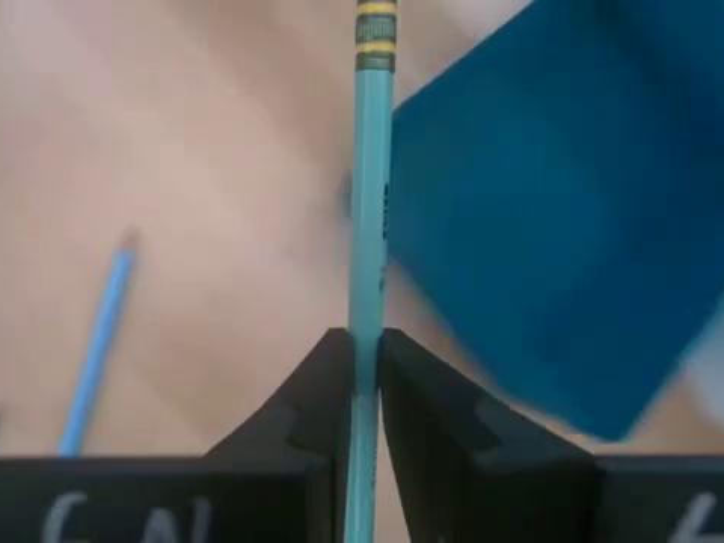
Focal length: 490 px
- camera proximity the spot at (98, 510) vs the teal pencil at (368, 180): the spot at (98, 510)
- the spot at (341, 136) depth (from camera): 281 mm
- distance from the teal pencil at (368, 180) to the spot at (33, 276): 195 mm
- the spot at (344, 157) camera range: 280 mm
- the spot at (33, 276) depth (from camera): 217 mm
- the spot at (15, 124) depth estimate: 223 mm
- the spot at (153, 438) distance from lens: 226 mm
